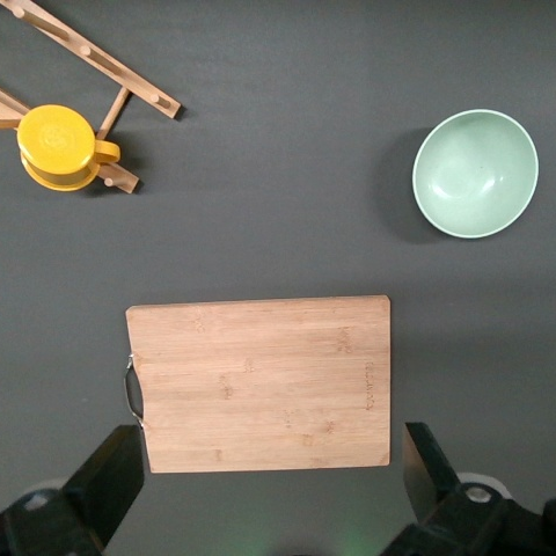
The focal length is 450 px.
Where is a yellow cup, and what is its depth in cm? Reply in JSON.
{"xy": [63, 155], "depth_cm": 42.9}
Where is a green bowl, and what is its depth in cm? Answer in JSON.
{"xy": [475, 173], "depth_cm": 51.8}
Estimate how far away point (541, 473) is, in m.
0.627
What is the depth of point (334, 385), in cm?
58.2
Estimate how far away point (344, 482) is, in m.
0.632
